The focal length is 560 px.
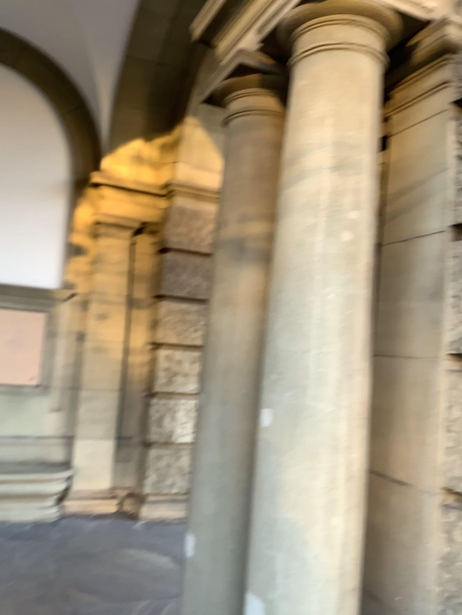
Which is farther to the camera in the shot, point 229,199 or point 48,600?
point 48,600

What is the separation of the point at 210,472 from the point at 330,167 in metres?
1.45

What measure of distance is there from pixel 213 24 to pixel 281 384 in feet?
6.84

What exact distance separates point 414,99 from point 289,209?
853 mm

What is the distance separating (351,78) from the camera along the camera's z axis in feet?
6.86

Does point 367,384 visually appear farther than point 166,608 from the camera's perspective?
No

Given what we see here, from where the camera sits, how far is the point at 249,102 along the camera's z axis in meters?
2.76

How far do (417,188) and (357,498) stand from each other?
51.0 inches

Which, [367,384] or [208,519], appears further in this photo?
[208,519]

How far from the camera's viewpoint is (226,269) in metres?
2.71

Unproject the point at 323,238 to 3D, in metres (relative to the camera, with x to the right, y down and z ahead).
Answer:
(0.33, -0.25, 2.03)

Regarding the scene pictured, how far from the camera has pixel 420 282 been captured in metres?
2.33

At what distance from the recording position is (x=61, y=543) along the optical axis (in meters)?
4.76

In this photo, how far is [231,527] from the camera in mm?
2534

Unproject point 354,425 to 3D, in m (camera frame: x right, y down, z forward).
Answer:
(0.43, 0.42, 1.98)

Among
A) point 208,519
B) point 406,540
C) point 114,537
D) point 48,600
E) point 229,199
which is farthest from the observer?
point 114,537

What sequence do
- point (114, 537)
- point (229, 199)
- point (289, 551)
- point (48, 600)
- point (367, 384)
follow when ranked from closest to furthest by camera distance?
1. point (289, 551)
2. point (367, 384)
3. point (229, 199)
4. point (48, 600)
5. point (114, 537)

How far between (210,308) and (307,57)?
47.2 inches

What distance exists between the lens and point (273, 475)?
80.2 inches

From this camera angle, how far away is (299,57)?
7.22 ft

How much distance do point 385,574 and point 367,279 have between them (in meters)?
1.24

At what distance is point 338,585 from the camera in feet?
6.33

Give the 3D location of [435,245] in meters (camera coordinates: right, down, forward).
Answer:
(0.82, -0.25, 2.27)
